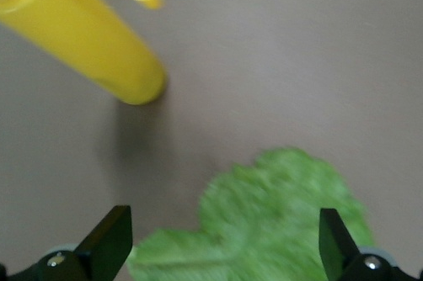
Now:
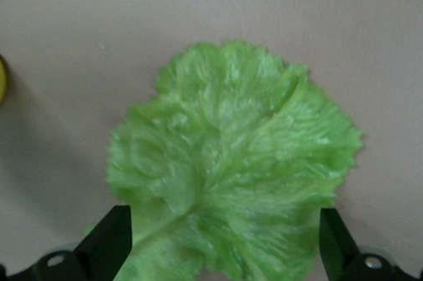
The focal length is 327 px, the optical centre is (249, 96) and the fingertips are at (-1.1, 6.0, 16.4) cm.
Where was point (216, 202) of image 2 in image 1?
[251, 265]
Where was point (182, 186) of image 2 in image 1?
[239, 238]
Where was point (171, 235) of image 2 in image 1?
[203, 271]
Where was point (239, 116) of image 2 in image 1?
[303, 214]
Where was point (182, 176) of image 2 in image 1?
[242, 231]
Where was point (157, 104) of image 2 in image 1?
[248, 172]
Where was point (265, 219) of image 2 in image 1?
out of view
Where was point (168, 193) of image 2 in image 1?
[228, 237]
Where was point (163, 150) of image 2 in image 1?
[242, 206]
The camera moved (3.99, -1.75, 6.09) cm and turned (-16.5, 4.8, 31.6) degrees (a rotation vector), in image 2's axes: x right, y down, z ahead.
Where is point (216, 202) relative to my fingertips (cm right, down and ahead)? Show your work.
Match in image 1: (251, 265)
Lens distortion: small
With the camera's turn undone = (251, 265) rotated by (16.5, -4.8, -31.6) degrees = (282, 146)
Shift in x = 282 − 216 = 66 px
Pixels from centre = 282 − 249 = 33 px
Depth = (focal length × move right − pixels from centre × move ahead) ÷ shift = (327 × 3.99 − 33 × 6.09) ÷ 66 = (1304.73 − 200.97) ÷ 66 = 1103.76 ÷ 66 = 16.7 cm
Right of the camera = (x − centre x) × depth ÷ focal length = (216 − 249) × 16.7 ÷ 327 = -1.7 cm
Down from the camera = (y − centre y) × depth ÷ focal length = (202 − 96) × 16.7 ÷ 327 = 5.4 cm
From the fingertips = (right, down, depth) − fingertips = (-1.7, 5.4, 16.7) − (-1.1, 6.0, 16.4) = (-0.6, -0.6, 0.3) cm
Between the fingers? yes
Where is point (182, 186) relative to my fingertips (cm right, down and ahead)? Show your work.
Match in image 1: (239, 238)
Lens distortion: small
With the camera's turn undone = (239, 238) rotated by (16.5, -4.8, -31.6) degrees = (260, 133)
Shift in x = 260 − 182 = 78 px
Pixels from centre = 260 − 249 = 11 px
Depth = (focal length × move right − pixels from centre × move ahead) ÷ shift = (327 × 3.99 − 11 × 6.09) ÷ 78 = (1304.73 − 66.99) ÷ 78 = 1237.74 ÷ 78 = 15.9 cm
Right of the camera = (x − centre x) × depth ÷ focal length = (182 − 249) × 15.9 ÷ 327 = -3.3 cm
Down from the camera = (y − centre y) × depth ÷ focal length = (186 − 96) × 15.9 ÷ 327 = 4.4 cm
From the fingertips = (right, down, depth) − fingertips = (-3.3, 4.4, 15.9) − (-1.1, 6.0, 16.4) = (-2.2, -1.6, -0.5) cm
Between the fingers? maybe
